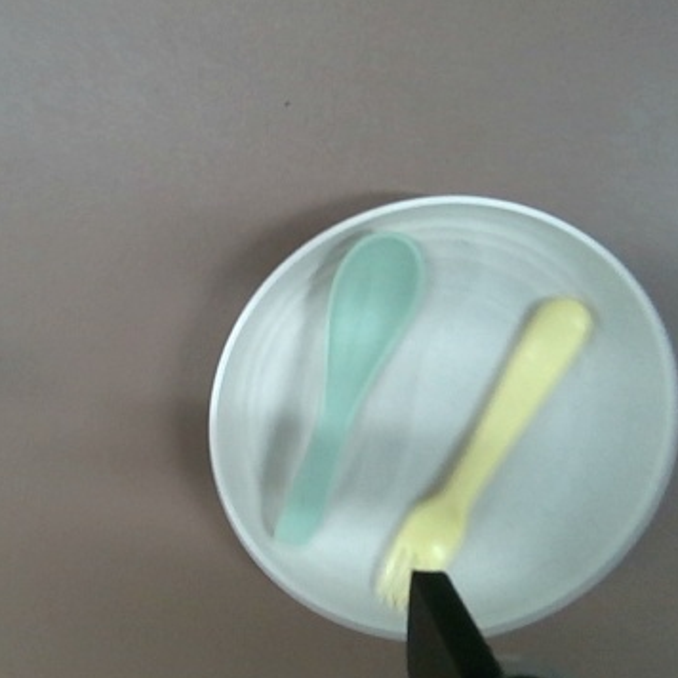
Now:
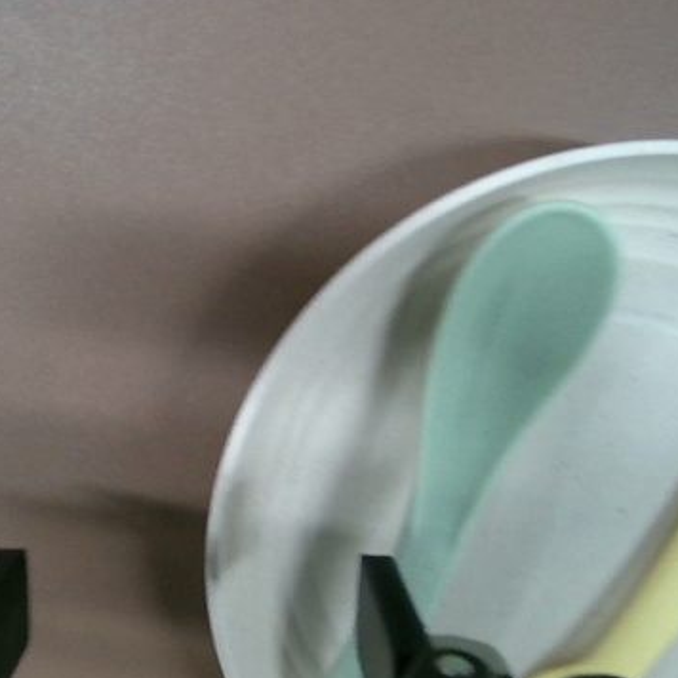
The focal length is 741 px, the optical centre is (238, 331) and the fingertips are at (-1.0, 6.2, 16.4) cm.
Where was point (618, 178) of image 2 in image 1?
[422, 215]
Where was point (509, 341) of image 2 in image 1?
[369, 309]
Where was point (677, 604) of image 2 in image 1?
[490, 457]
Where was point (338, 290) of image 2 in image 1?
[269, 284]
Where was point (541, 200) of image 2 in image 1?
[376, 231]
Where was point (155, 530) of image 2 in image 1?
[180, 415]
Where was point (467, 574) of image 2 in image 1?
[367, 446]
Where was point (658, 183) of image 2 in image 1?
[446, 216]
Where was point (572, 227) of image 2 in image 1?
[394, 246]
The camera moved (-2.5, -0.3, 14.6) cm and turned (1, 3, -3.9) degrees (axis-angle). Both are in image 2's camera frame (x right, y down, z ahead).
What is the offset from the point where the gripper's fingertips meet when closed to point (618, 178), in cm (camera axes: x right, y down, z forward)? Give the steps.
Same point in image 1: (422, 215)
Lens distortion: small
With the camera's turn undone = (422, 215) rotated by (-1, -3, 3.9) degrees = (388, 241)
Disparity in x = 388 - 618 = -230 px
Pixels from centre = 388 - 238 = 150 px
Depth = (focal length * move right - pixels from centre * move ahead) / disparity = (741 * (-2.5) - 150 * 14.6) / (-230) = (-1852.5 - 2190) / (-230) = -4042.5 / (-230) = 17.6 cm
Right of the camera = (x - centre x) * depth / focal length = (618 - 238) * 17.6 / 741 = 9.0 cm
Down from the camera = (y - centre y) * depth / focal length = (178 - 331) * 17.6 / 741 = -3.6 cm
Offset = (right, down, depth) - fingertips = (9.0, -3.6, 17.6) - (-1.0, 6.2, 16.4) = (10.0, -9.8, 1.2) cm
Between the fingers? no
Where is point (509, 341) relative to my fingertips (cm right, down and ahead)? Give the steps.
Same point in image 1: (369, 309)
Lens distortion: small
With the camera's turn undone = (369, 309) rotated by (-1, -3, 3.9) degrees = (330, 330)
Disparity in x = 330 - 509 = -179 px
Pixels from centre = 330 - 238 = 92 px
Depth = (focal length * move right - pixels from centre * move ahead) / disparity = (741 * (-2.5) - 92 * 14.6) / (-179) = (-1852.5 - 1343.2) / (-179) = -3195.7 / (-179) = 17.9 cm
Right of the camera = (x - centre x) * depth / focal length = (509 - 238) * 17.9 / 741 = 6.5 cm
Down from the camera = (y - centre y) * depth / focal length = (341 - 331) * 17.9 / 741 = 0.2 cm
Offset = (right, down, depth) - fingertips = (6.5, 0.2, 17.9) - (-1.0, 6.2, 16.4) = (7.5, -6.0, 1.5) cm
Between the fingers? no
